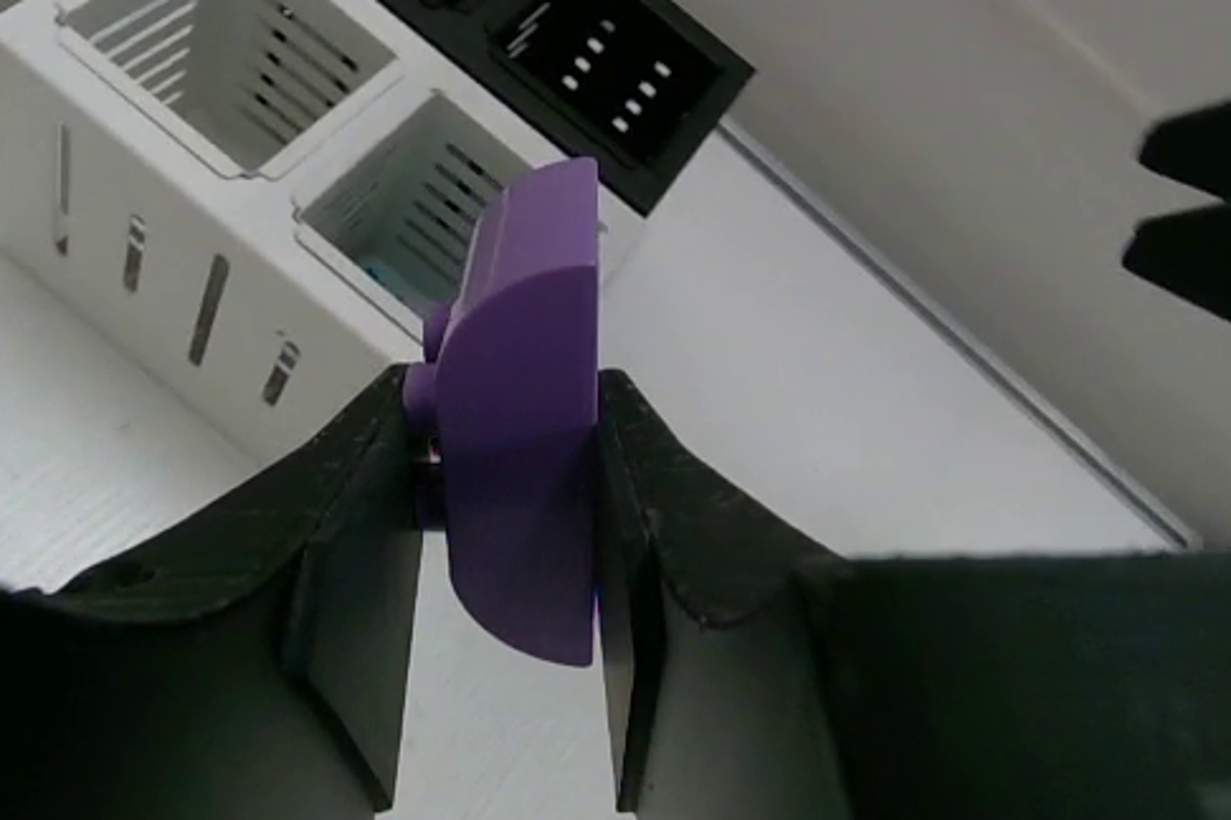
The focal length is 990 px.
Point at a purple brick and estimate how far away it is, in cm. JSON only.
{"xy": [530, 317], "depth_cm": 11.1}
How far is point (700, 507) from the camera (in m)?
0.090
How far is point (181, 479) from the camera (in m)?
0.367
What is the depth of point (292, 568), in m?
0.075
